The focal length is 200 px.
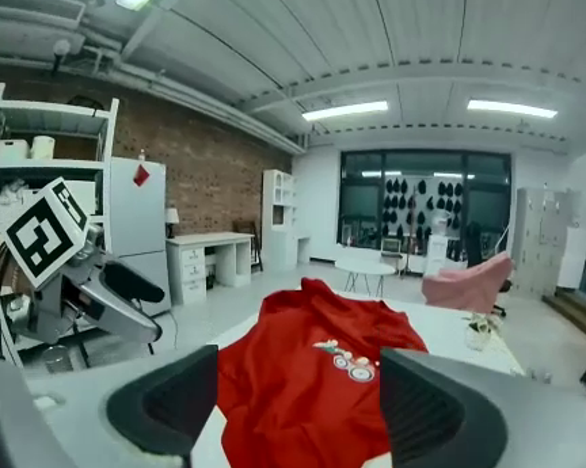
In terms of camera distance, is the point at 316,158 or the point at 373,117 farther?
the point at 316,158

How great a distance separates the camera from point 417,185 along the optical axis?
376.7cm

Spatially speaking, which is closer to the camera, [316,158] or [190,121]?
[190,121]

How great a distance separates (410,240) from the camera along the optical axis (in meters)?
3.78

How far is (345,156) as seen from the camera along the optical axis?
4.47 m

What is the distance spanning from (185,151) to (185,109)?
595 millimetres

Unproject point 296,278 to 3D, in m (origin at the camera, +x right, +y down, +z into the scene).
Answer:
(0.056, 0.739, 3.321)

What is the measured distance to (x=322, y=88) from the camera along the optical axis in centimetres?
233.4

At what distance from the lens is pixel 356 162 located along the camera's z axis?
4.36m

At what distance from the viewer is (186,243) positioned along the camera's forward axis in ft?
6.89

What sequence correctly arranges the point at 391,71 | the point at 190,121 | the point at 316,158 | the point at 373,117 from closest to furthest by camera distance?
the point at 391,71 → the point at 190,121 → the point at 373,117 → the point at 316,158

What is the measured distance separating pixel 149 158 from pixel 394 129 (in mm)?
4155

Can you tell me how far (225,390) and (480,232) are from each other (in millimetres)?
3152

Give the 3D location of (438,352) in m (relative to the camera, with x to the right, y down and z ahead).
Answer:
(0.301, 0.237, 0.329)

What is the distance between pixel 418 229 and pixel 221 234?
368.9 centimetres

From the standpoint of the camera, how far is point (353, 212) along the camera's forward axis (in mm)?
4428

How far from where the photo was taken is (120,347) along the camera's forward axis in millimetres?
1229

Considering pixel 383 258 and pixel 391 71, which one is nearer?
pixel 391 71

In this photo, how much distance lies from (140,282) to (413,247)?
14.705 feet

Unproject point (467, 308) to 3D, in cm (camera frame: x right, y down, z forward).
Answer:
(143.5, 58.7, 131.5)

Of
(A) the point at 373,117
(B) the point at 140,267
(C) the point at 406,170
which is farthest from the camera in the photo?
(C) the point at 406,170

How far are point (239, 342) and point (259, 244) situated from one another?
367.7 centimetres

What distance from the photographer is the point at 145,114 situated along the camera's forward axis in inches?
77.75
